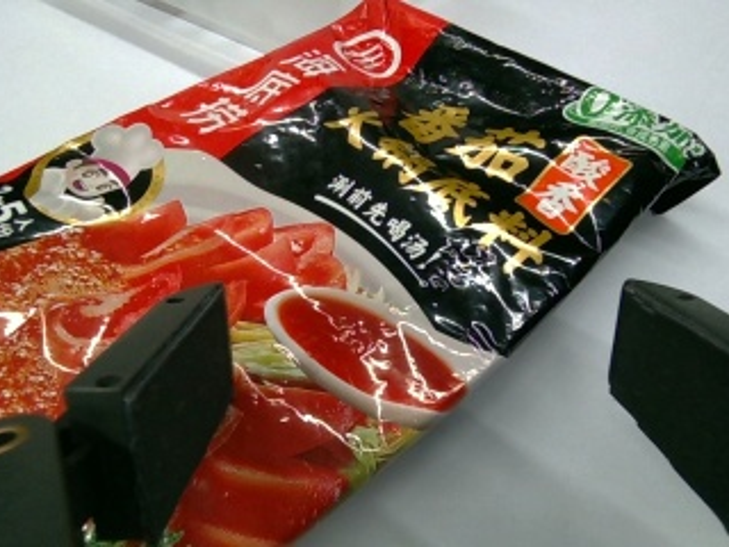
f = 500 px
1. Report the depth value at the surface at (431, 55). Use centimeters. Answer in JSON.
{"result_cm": 17.8}
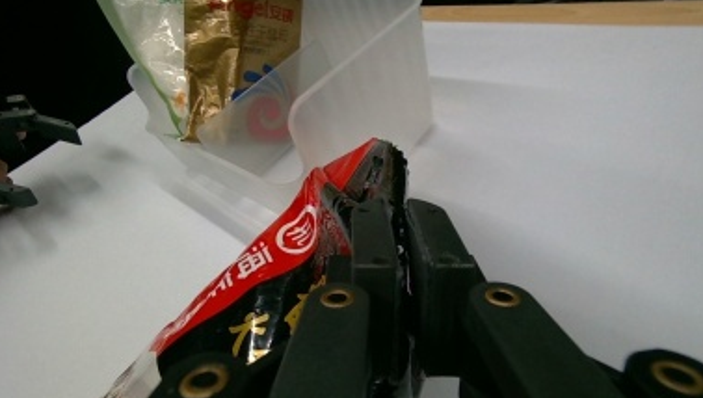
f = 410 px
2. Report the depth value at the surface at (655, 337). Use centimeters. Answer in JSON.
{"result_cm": 15.5}
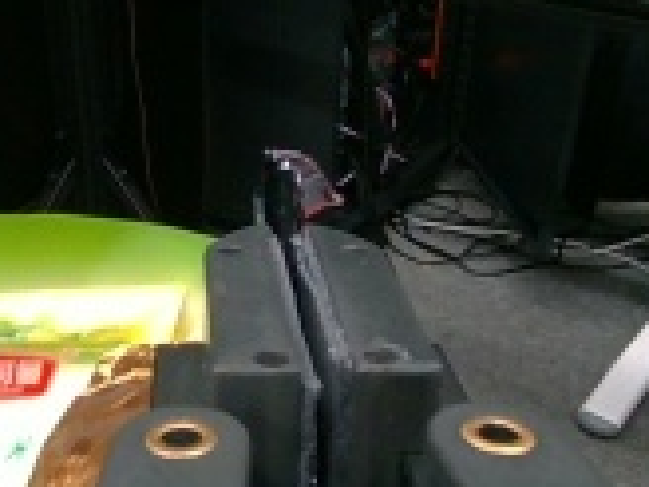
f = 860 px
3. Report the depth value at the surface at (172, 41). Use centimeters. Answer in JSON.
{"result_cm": 163.8}
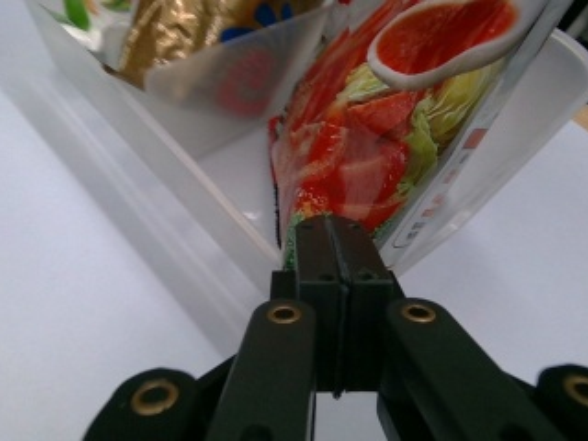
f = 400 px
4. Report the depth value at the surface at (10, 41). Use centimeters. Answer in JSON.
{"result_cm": 22.9}
